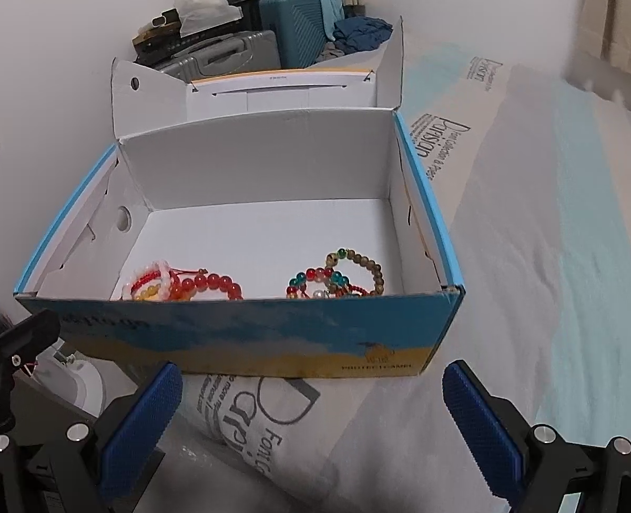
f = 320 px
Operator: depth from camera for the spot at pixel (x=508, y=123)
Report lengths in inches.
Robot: 22.4 in
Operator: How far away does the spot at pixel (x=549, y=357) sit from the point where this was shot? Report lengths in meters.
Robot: 0.232 m
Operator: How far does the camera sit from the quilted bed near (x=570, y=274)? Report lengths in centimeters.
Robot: 28.9 cm
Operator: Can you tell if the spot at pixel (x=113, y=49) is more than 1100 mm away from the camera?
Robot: Nope
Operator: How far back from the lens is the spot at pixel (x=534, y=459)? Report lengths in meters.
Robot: 0.053 m
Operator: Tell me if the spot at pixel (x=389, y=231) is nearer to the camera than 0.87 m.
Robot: Yep
